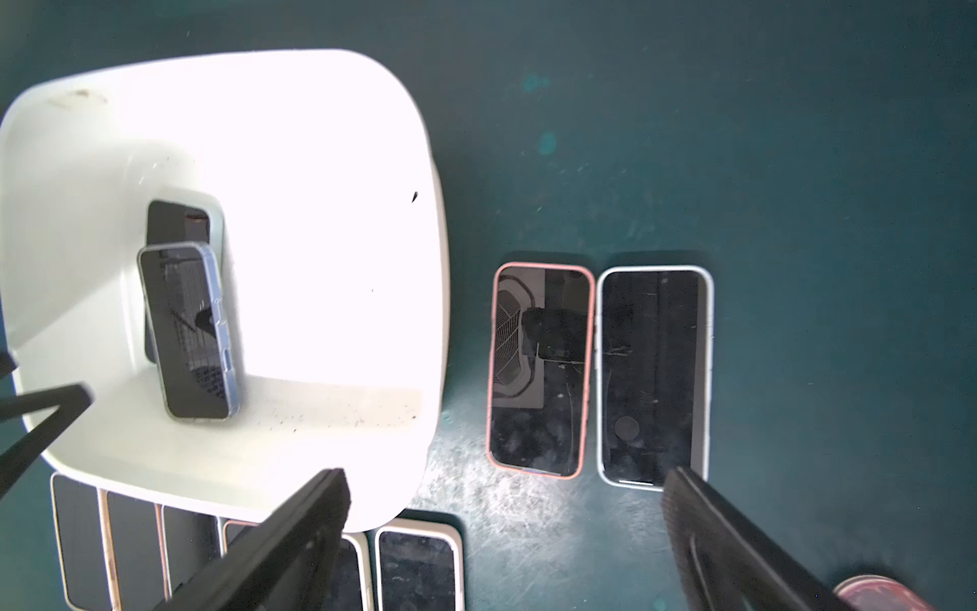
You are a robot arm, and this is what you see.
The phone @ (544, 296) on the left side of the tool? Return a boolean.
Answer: False
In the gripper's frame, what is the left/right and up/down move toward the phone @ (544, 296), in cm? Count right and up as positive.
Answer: [3.3, -2.6]
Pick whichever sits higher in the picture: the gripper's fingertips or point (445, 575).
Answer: The gripper's fingertips
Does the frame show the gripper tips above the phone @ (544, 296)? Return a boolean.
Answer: False
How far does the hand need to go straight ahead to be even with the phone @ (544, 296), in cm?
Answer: 17.0
